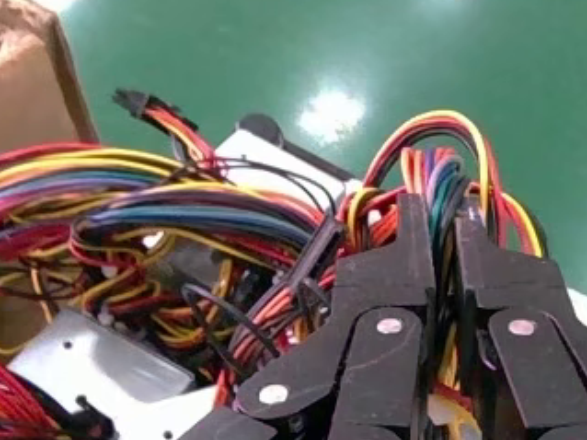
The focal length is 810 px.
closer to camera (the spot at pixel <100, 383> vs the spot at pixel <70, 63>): the spot at pixel <100, 383>
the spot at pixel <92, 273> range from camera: 34.3 cm
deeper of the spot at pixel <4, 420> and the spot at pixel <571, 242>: the spot at pixel <571, 242>
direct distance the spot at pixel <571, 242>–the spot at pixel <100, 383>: 31.0 cm
